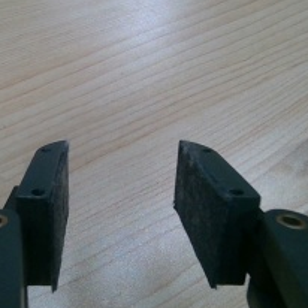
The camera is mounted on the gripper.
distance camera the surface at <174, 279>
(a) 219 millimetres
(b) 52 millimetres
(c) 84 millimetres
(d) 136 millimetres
(d) 136 millimetres

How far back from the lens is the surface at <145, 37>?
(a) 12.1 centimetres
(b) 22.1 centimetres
(b) 22.1 centimetres

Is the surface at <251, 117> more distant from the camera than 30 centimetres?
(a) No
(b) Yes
(a) No

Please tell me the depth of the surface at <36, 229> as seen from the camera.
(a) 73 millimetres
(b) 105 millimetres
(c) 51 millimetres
(a) 73 millimetres

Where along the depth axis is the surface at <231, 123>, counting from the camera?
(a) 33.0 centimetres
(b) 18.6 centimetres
(b) 18.6 centimetres

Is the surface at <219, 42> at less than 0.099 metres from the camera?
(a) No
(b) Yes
(a) No

